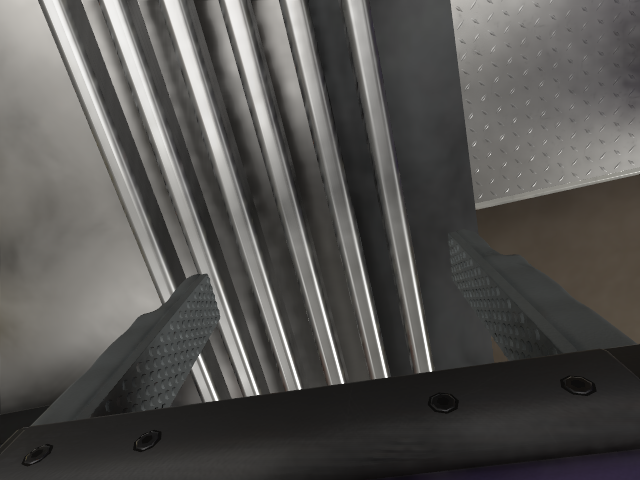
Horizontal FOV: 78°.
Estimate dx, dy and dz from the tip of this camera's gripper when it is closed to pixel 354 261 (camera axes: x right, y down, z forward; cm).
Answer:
(1.6, -0.5, 4.8)

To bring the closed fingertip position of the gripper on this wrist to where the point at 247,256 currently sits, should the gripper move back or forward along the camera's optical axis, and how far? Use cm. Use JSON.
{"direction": "forward", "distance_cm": 4.9}

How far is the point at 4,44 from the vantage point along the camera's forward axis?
0.236 m

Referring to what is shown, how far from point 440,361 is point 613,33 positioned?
2.623ft

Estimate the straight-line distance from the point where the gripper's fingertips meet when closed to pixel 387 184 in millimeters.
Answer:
66

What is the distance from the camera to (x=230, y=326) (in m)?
0.250

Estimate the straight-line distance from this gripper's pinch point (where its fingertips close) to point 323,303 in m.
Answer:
0.063

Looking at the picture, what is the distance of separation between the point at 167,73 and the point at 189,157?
54 mm

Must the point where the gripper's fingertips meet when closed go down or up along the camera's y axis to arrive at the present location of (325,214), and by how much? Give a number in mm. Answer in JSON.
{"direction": "up", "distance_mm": 34}

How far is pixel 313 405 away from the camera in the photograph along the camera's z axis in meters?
0.069

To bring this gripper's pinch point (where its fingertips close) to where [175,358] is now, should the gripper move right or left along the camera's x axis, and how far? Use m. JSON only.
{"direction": "left", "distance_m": 0.056}

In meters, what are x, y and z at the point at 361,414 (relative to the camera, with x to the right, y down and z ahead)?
(0.007, 0.028, 0.065)

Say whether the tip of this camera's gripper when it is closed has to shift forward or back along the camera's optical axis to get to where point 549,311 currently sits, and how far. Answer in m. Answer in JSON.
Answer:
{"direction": "back", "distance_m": 0.084}

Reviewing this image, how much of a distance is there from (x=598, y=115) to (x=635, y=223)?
0.435m

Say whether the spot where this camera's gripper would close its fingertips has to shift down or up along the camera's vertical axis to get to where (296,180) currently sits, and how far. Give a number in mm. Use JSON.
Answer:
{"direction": "up", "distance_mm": 52}

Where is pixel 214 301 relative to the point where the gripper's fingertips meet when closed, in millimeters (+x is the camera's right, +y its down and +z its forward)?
(-54, 12, 3)

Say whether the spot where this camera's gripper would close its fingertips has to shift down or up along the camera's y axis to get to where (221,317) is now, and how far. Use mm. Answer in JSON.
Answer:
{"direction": "down", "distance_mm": 31}

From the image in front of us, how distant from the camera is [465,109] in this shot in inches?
31.33

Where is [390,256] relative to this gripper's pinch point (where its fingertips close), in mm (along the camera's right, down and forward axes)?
(38, -7, 52)

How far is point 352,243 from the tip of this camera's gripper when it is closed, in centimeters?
4.9
